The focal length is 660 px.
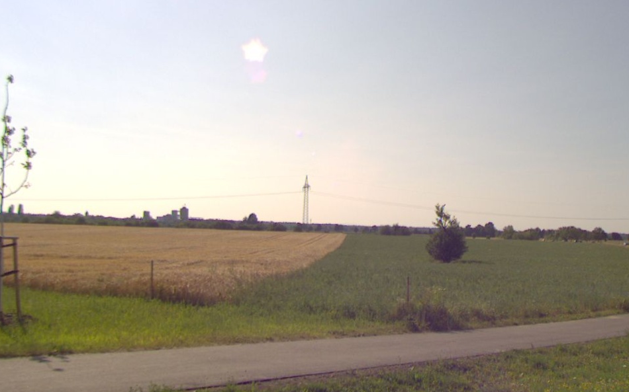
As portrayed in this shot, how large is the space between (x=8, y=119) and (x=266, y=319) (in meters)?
7.16

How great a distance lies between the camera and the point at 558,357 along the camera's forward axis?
11.9 metres

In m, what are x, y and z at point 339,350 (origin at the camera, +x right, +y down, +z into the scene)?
(0.46, 2.65, 11.57)

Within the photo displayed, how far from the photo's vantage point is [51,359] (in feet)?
32.3

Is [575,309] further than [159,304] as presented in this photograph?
Yes

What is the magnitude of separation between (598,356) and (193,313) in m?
9.89

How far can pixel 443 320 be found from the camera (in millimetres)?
16476

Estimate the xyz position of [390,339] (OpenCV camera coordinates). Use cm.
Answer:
(163, 290, 1355)

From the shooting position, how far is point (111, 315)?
15487 mm

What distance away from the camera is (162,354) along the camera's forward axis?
10.5m

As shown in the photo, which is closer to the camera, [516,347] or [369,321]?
[516,347]

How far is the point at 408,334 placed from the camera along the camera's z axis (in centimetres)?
1456

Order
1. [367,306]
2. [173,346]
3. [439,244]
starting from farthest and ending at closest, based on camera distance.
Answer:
1. [439,244]
2. [367,306]
3. [173,346]

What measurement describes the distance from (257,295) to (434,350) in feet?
26.0

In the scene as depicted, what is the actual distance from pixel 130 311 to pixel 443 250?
60.1 metres

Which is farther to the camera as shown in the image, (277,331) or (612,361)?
(277,331)

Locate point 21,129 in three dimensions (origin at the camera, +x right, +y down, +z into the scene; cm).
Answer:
(-611, -132, 1455)

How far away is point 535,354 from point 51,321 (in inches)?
389

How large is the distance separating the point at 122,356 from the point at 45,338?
240 cm

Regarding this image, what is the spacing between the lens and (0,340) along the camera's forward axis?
1127 centimetres

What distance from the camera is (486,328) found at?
16647 mm

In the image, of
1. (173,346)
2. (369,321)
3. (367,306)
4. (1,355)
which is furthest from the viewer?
(367,306)

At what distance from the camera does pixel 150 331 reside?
13145mm
